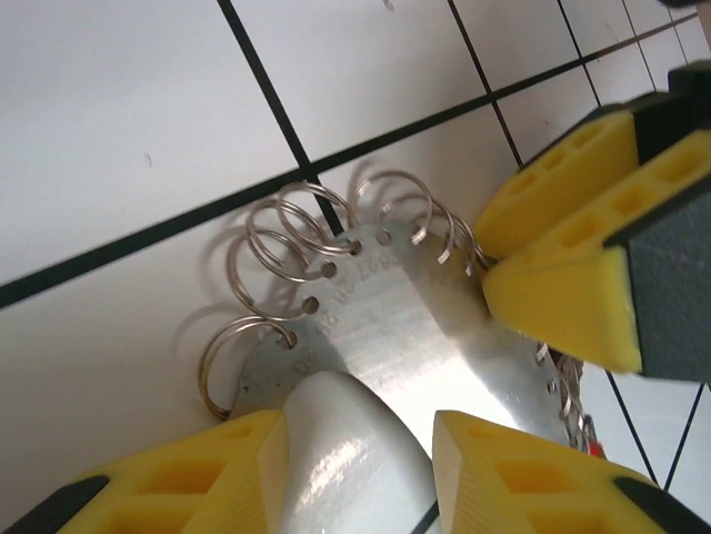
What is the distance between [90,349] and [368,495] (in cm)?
7.4

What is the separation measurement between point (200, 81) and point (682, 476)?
0.913ft

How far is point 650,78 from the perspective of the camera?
29.9 cm

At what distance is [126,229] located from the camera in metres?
0.09

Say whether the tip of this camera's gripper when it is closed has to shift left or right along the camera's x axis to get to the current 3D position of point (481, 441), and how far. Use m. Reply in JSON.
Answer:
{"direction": "right", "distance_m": 0.021}

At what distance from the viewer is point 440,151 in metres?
0.15

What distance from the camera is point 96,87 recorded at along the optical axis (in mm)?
90

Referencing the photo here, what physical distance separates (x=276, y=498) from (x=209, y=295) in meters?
0.04

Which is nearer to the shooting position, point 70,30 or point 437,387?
point 70,30

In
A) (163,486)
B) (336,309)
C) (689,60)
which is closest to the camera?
(163,486)

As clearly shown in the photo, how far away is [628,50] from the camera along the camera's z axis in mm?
282

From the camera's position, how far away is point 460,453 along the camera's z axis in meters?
0.07

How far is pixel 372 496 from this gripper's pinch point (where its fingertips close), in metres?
0.03

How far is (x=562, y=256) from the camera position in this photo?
0.10m

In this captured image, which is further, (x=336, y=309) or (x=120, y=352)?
(x=336, y=309)

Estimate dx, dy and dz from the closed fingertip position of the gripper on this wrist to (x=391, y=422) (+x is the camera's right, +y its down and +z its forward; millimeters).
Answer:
(9, 7, 26)

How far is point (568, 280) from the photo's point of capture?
102 millimetres

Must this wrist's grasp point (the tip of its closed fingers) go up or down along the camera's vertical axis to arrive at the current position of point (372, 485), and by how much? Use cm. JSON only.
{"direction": "down", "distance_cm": 2.2}

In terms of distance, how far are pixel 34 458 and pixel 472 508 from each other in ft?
0.24

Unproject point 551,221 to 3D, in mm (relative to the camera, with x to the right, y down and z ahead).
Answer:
(64, -15, 140)

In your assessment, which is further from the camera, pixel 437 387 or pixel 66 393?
pixel 437 387

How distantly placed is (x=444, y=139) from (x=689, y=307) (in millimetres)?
91

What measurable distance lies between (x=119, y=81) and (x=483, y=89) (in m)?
0.13

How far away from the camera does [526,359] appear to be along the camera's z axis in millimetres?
151

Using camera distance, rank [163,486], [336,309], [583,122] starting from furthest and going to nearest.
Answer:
[583,122], [336,309], [163,486]

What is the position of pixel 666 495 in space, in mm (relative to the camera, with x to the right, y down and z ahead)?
(43, 31, 60)

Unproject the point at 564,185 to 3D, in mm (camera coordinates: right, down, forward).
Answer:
(66, -26, 136)
